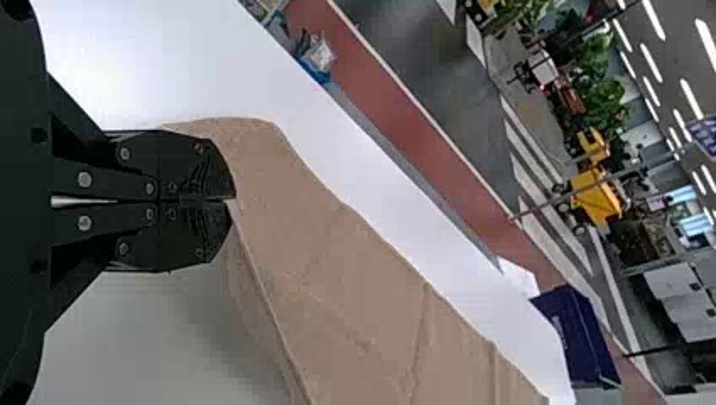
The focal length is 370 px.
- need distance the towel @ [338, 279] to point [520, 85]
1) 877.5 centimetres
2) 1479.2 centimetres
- 1
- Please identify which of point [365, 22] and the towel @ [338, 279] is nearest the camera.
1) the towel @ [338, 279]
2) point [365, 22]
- 1
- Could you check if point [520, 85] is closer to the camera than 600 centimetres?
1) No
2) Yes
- 1
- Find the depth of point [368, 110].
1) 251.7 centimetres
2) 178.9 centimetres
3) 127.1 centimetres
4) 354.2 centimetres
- 1
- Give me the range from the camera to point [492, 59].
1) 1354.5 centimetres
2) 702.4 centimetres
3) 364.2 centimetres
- 2
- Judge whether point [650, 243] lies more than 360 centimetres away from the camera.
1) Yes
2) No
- 1
